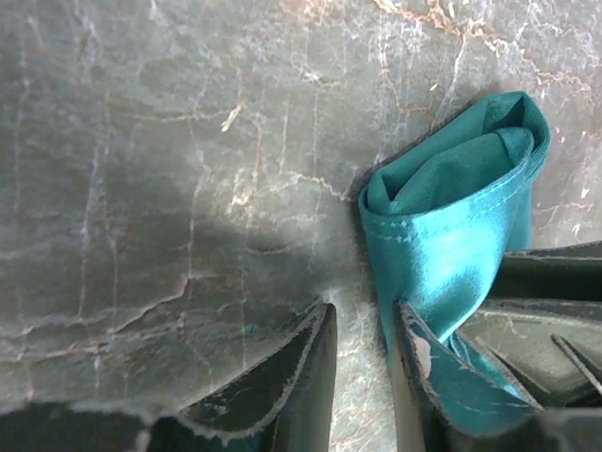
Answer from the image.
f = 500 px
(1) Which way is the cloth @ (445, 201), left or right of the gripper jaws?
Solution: The cloth? right.
